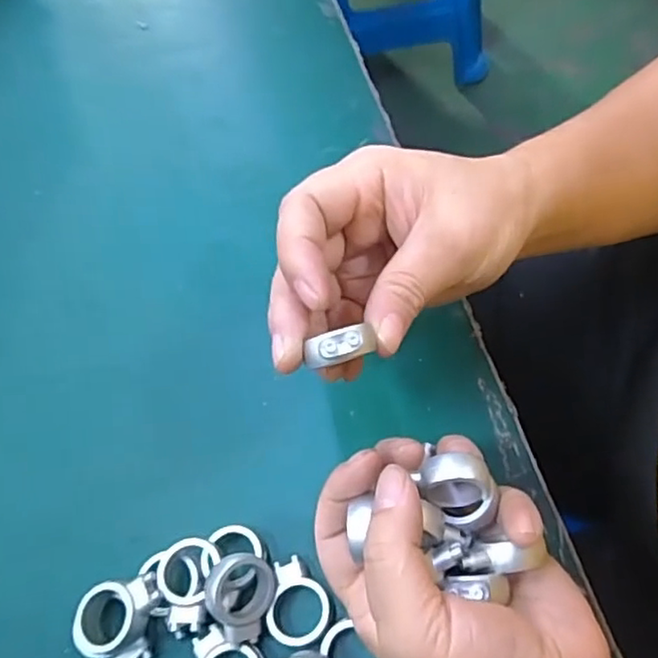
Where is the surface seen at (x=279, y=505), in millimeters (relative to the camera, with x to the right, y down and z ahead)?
(-20, 79, 288)

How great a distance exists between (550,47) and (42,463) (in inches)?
58.51

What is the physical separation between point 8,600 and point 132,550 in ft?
0.174

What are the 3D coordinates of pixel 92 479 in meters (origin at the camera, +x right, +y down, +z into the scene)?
(-0.105, 0.069, 0.309)

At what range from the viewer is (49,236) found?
0.385m

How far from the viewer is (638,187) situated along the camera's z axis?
0.295 meters

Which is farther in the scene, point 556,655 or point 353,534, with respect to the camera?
point 353,534

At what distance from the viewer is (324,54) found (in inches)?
17.27

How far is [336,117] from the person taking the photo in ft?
1.355

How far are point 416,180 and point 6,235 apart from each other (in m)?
0.258

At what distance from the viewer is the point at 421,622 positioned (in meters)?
0.192

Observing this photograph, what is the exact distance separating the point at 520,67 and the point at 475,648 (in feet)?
4.798

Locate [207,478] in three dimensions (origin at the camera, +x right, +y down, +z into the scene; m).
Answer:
(-0.053, 0.069, 0.301)

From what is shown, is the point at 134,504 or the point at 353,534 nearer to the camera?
the point at 353,534

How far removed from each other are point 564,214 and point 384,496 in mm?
155

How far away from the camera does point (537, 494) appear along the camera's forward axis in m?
0.276

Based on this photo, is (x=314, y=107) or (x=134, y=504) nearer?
(x=134, y=504)

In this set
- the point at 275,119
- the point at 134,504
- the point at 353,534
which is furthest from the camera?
the point at 275,119

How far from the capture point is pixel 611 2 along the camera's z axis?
147.9 cm

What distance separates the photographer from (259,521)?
11.27 inches

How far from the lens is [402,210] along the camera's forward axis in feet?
0.812

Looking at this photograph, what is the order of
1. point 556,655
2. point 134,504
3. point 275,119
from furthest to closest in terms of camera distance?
point 275,119 > point 134,504 > point 556,655

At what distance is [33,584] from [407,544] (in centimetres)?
17.8
